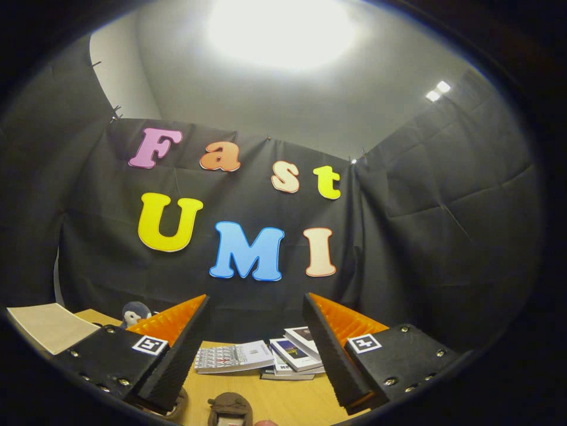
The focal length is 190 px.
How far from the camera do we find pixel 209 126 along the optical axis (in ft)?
3.60

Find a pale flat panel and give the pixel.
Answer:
(49, 325)

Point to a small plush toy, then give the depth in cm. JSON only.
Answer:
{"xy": [135, 312], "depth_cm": 36.7}

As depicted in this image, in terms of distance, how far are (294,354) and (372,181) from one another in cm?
109.0

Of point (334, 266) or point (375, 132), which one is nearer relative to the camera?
point (334, 266)

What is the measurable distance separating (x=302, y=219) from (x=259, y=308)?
0.58 meters

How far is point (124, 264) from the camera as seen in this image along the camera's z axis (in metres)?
0.64

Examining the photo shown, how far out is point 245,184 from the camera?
1.02 meters

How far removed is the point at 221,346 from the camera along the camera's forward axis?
1.717 feet

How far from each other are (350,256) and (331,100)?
1840 millimetres

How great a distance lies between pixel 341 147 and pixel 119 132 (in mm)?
2363

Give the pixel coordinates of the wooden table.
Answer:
(282,396)

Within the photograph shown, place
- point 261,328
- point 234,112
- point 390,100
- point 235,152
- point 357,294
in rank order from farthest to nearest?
point 234,112 → point 390,100 → point 235,152 → point 357,294 → point 261,328

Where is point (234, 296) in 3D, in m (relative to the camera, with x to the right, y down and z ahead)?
(-0.219, 0.442, 0.800)

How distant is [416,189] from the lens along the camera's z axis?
0.79 meters

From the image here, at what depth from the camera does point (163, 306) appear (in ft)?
2.14

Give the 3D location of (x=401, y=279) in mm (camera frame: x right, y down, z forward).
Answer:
(575, 345, 744)

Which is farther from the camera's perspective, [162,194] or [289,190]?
[289,190]

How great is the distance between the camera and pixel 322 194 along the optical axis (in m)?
1.17

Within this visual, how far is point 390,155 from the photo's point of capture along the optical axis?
0.99m
